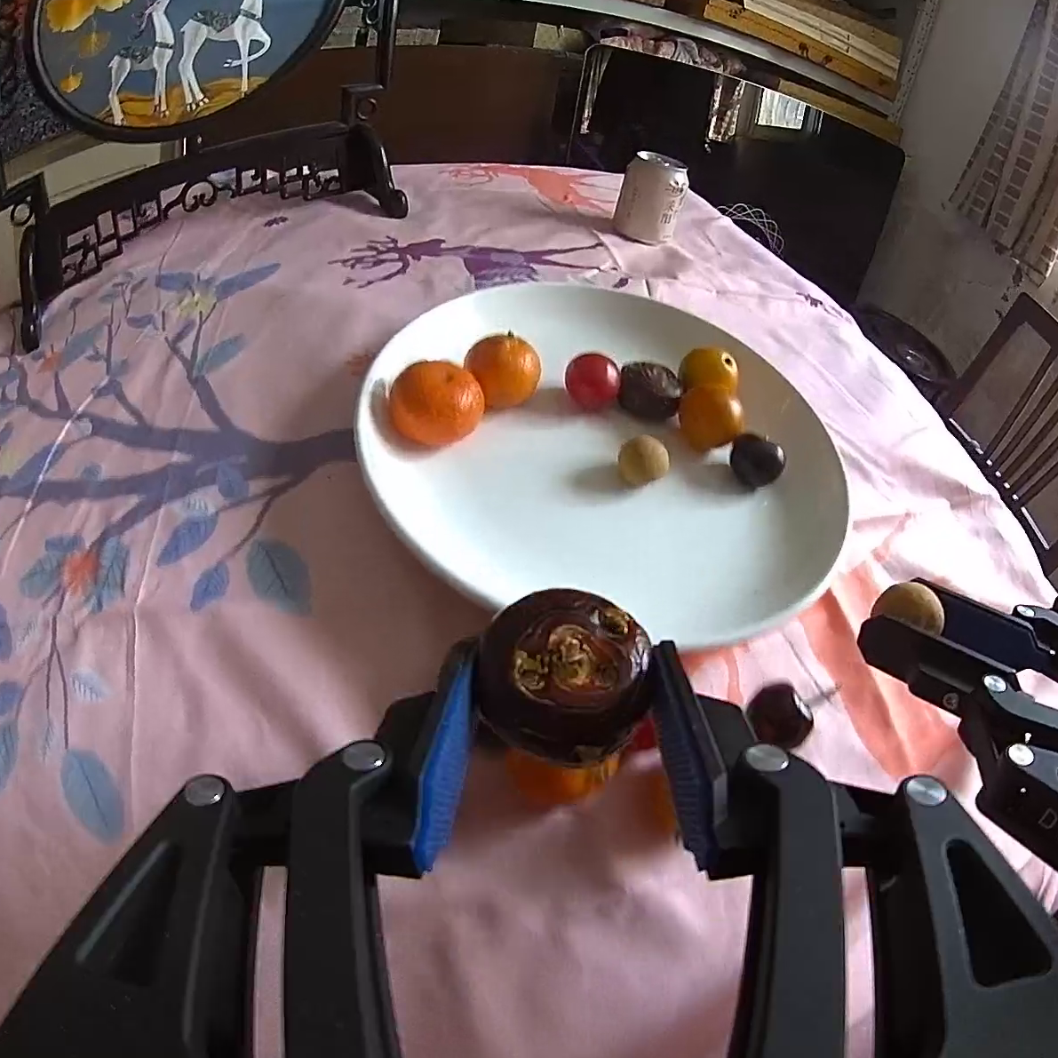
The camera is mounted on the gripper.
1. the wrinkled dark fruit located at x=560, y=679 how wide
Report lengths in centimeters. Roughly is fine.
4 cm
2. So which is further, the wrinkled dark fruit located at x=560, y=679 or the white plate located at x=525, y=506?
the white plate
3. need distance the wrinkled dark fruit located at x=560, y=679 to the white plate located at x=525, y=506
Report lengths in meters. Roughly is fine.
0.15 m
